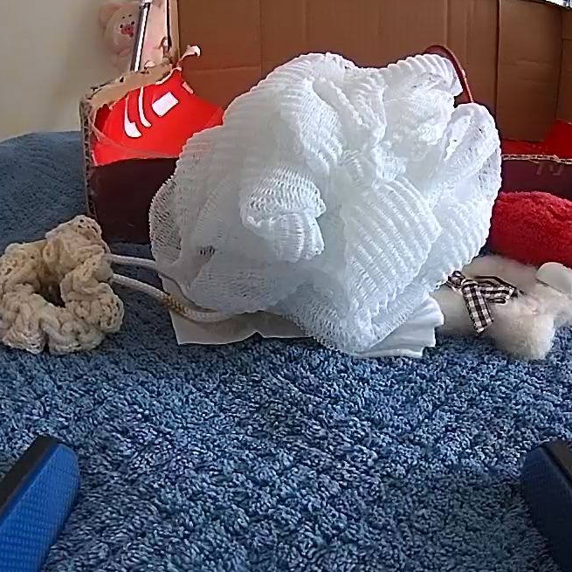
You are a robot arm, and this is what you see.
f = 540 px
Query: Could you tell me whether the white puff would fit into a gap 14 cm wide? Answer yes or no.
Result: yes
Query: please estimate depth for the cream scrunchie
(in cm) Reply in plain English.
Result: About 16.0 cm from the camera.
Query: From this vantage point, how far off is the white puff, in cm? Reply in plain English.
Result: Its depth is about 12.6 cm.
